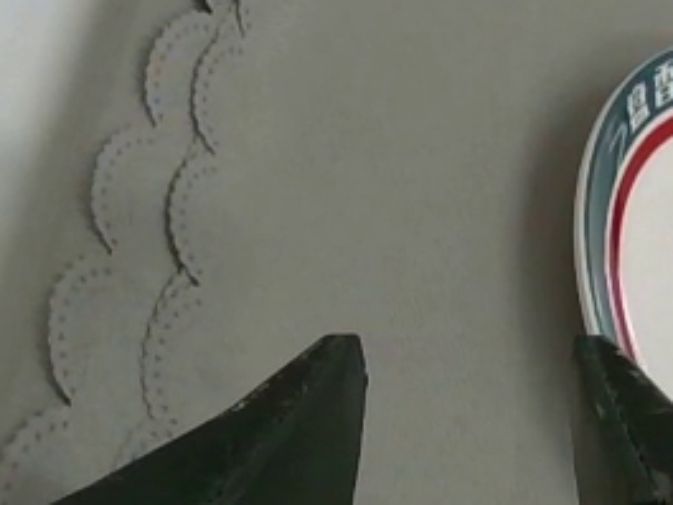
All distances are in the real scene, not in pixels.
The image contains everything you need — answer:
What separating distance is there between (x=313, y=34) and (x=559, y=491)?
0.141 meters

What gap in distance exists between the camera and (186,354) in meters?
0.228

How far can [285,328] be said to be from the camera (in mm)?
244

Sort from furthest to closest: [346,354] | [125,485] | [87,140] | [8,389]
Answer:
1. [87,140]
2. [8,389]
3. [346,354]
4. [125,485]

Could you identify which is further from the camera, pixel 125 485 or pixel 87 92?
pixel 87 92

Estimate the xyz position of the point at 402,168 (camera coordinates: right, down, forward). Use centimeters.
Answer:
(1.9, -2.3, 27.7)

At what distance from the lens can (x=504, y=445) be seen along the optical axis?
26.3 cm

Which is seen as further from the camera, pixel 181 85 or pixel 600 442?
pixel 181 85

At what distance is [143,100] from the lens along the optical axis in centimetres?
24.1

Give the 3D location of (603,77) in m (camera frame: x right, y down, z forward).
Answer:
(0.089, -0.059, 0.324)

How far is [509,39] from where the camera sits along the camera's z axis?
0.311 m

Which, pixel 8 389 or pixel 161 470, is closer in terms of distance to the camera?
pixel 161 470

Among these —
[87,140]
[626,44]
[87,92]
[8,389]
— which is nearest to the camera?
[8,389]

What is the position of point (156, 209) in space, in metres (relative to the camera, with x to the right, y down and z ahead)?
(-0.039, -0.010, 0.234)

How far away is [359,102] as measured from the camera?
0.906 feet

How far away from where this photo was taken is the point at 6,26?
25.5 cm

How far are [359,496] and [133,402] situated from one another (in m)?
0.059

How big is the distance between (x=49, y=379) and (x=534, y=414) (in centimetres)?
12.7

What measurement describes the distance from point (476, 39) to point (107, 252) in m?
0.138

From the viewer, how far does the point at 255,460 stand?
0.097 meters

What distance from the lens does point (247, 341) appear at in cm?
23.8

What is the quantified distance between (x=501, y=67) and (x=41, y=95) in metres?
0.133

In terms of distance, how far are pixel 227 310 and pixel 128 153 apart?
4.1 cm
